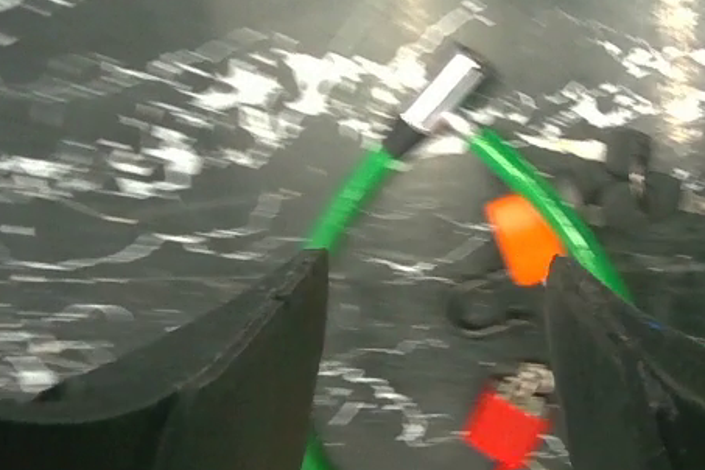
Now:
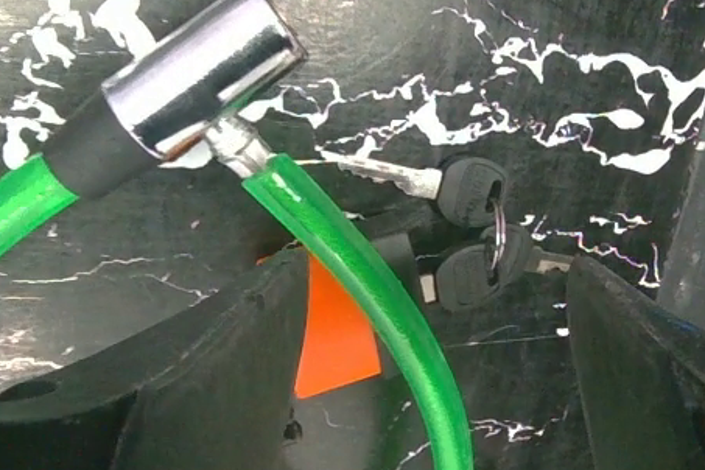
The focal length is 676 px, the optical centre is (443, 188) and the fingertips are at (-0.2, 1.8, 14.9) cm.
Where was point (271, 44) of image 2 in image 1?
[473, 73]
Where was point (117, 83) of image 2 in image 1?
[405, 102]
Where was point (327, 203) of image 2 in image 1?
[510, 152]
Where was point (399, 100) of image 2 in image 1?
[567, 100]
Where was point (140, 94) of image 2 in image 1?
[413, 103]
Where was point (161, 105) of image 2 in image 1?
[427, 113]
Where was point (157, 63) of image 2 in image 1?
[419, 88]
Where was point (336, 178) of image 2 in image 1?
[536, 153]
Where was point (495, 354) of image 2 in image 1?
[676, 280]
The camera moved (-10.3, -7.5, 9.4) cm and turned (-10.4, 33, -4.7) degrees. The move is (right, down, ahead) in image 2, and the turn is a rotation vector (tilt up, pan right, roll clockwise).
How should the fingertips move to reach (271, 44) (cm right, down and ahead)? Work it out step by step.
Match in image 1: (473, 73)
Lens distortion: small
With the camera's turn undone = (473, 73) rotated by (10.4, -33, 4.7) degrees = (53, -107)
Parallax in x = 53 - 271 = -218 px
Pixels from centre = 53 - 443 = -390 px
Depth = (focal length × move right - pixels from centre × move ahead) / parallax = (676 × (-10.3) - (-390) × 9.4) / (-218) = (-6962.8 - (-3666)) / (-218) = -3296.8 / (-218) = 15.1 cm
Right of the camera = (x - centre x) × depth / focal length = (271 - 443) × 15.1 / 676 = -3.8 cm
Down from the camera = (y - centre y) × depth / focal length = (44 - 188) × 15.1 / 676 = -3.2 cm
Offset = (right, down, depth) - fingertips = (-3.8, -3.2, 15.1) - (-0.2, 1.8, 14.9) = (-3.6, -5.0, 0.2) cm
Between the fingers? no
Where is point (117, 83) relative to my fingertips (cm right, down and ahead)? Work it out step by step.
Match in image 1: (405, 102)
Lens distortion: small
With the camera's turn undone = (405, 102) rotated by (10.4, -33, 4.7) degrees = (-50, -91)
Parallax in y = -91 - 83 = -174 px
Pixels from centre = -91 - 188 = -279 px
Depth = (focal length × move down - pixels from centre × move ahead) / parallax = (676 × (-7.5) - (-279) × 9.4) / (-174) = (-5070 - (-2622.6)) / (-174) = -2447.4 / (-174) = 14.1 cm
Right of the camera = (x - centre x) × depth / focal length = (117 - 443) × 14.1 / 676 = -6.8 cm
Down from the camera = (y - centre y) × depth / focal length = (83 - 188) × 14.1 / 676 = -2.2 cm
Offset = (right, down, depth) - fingertips = (-6.8, -2.2, 14.1) - (-0.2, 1.8, 14.9) = (-6.6, -4.0, -0.8) cm
Between the fingers? no
